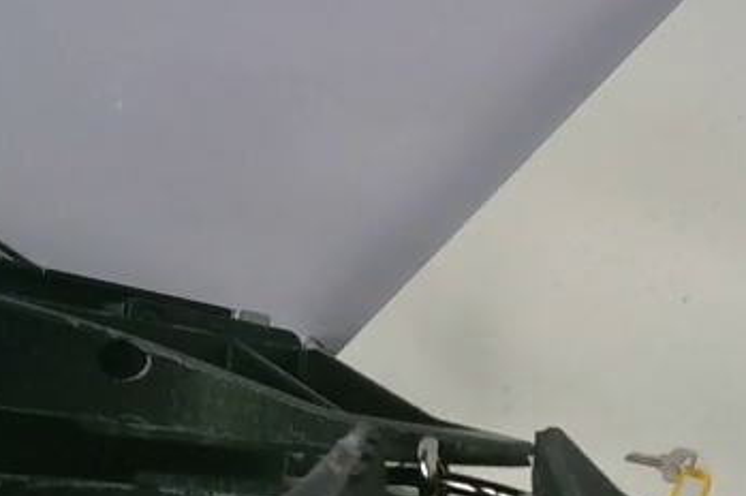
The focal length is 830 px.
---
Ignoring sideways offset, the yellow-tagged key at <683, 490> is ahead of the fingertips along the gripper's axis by 193 millimeters.
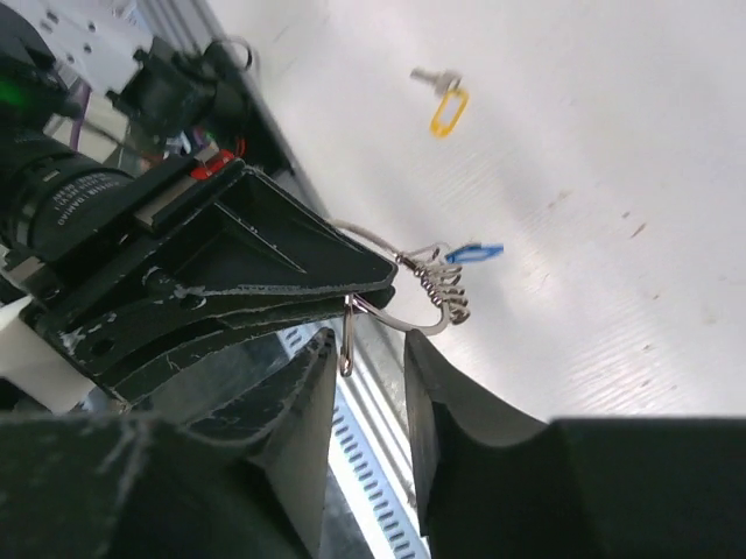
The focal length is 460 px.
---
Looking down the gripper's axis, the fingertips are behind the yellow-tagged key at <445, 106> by 337 millimeters.
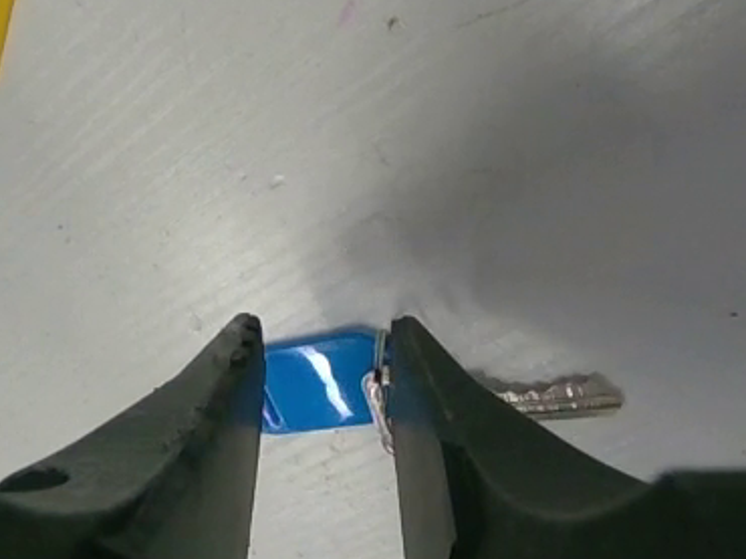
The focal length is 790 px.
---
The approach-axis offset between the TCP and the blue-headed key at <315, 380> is 9 millimeters.
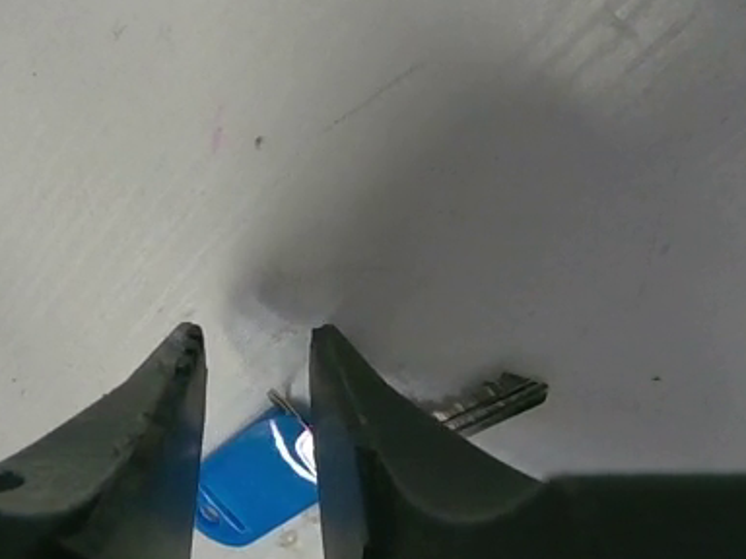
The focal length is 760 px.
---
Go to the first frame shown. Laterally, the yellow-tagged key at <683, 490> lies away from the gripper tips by 143 millimeters to the right.
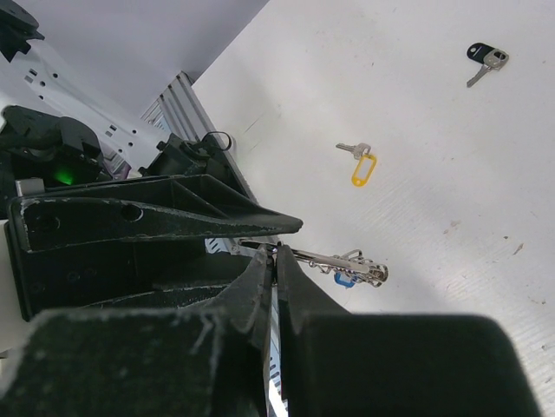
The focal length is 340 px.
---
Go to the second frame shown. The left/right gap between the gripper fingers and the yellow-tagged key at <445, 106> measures 71 millimeters to the right.
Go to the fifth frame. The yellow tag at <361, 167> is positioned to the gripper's right.
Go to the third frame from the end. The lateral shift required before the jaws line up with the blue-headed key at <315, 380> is 3 millimeters to the left.
